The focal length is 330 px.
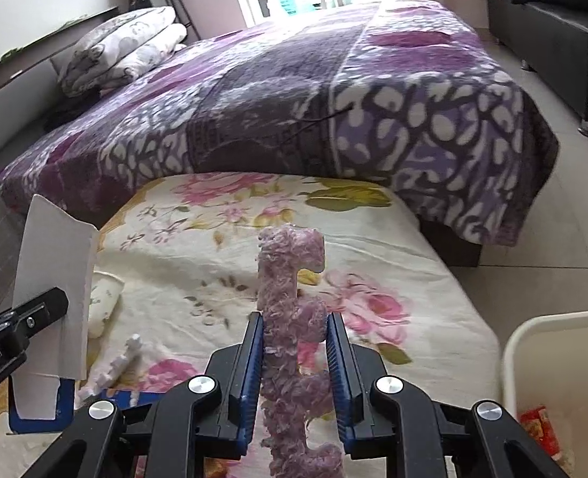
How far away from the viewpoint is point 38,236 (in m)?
0.159

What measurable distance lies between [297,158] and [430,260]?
0.252m

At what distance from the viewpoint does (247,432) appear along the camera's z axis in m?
0.070

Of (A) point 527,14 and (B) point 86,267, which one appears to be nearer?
(B) point 86,267

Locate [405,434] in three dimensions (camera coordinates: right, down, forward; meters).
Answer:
(0.024, 0.042, 0.059)

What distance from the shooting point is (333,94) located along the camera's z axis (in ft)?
1.446

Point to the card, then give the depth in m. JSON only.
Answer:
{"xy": [56, 251], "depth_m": 0.169}

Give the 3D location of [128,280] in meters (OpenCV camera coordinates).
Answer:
(-0.220, 0.055, 0.398)

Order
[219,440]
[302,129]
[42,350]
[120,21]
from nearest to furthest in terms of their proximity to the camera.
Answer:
[219,440]
[42,350]
[302,129]
[120,21]

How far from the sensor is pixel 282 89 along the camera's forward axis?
0.490 metres

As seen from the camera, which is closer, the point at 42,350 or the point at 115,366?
the point at 42,350

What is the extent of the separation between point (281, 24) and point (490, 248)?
1371 millimetres

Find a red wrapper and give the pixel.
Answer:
[541,429]

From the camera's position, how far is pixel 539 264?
20.63 inches

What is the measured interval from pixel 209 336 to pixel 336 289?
0.132 metres

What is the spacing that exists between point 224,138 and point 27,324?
44.4 cm

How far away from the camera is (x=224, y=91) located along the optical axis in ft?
1.889

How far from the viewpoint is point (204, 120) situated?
0.526 m

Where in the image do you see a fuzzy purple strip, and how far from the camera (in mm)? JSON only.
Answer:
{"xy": [298, 375], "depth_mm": 118}

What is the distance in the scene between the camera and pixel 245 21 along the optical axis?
2.173 meters
